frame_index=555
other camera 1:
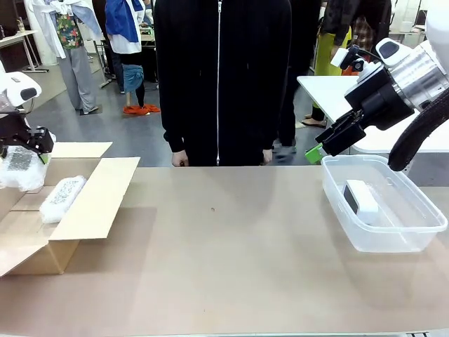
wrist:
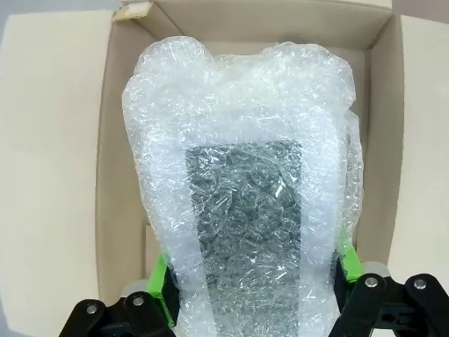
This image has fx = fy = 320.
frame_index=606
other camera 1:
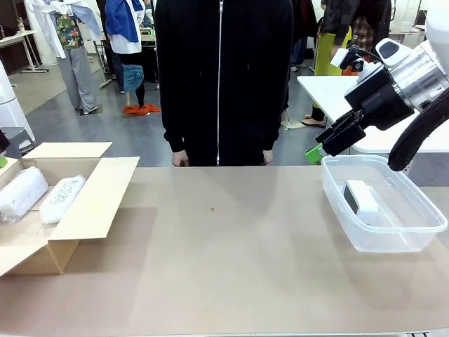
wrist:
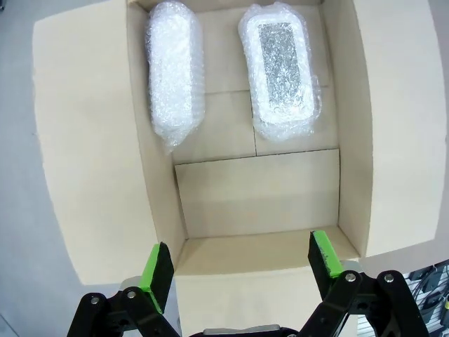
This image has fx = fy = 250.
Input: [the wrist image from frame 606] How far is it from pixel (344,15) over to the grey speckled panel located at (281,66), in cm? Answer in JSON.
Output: {"answer_cm": 11.2}
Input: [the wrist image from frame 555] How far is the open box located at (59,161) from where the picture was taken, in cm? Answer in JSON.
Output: {"answer_cm": 26.5}
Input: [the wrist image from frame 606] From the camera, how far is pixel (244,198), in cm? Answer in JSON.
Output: {"answer_cm": 38.5}
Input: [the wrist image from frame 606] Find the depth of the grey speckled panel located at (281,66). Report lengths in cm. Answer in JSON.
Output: {"answer_cm": 27.6}
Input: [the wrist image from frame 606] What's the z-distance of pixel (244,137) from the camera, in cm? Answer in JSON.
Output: {"answer_cm": 36.5}
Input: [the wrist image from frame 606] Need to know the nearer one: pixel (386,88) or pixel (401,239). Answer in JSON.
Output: {"answer": "pixel (386,88)"}
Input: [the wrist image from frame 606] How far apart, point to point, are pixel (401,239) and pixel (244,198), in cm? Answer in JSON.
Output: {"answer_cm": 25.3}
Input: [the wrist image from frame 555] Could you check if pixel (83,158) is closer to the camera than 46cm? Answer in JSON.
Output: {"answer": true}
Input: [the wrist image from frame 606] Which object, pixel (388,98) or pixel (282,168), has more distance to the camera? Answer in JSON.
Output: {"answer": "pixel (282,168)"}
